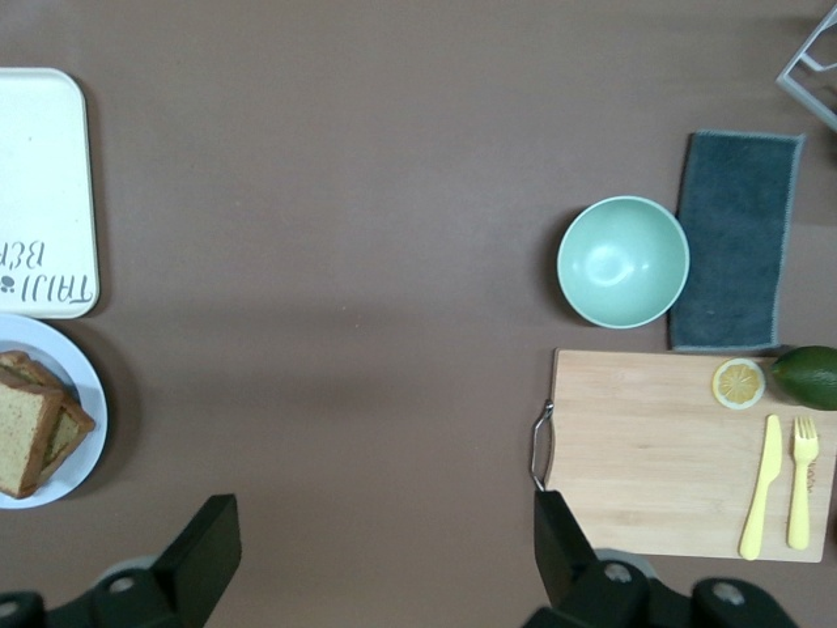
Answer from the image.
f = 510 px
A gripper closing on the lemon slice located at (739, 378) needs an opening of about 0.059 m.
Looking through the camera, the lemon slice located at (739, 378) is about 0.560 m away.
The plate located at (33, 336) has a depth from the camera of 0.541 m.
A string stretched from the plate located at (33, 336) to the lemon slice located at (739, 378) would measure 0.776 m.
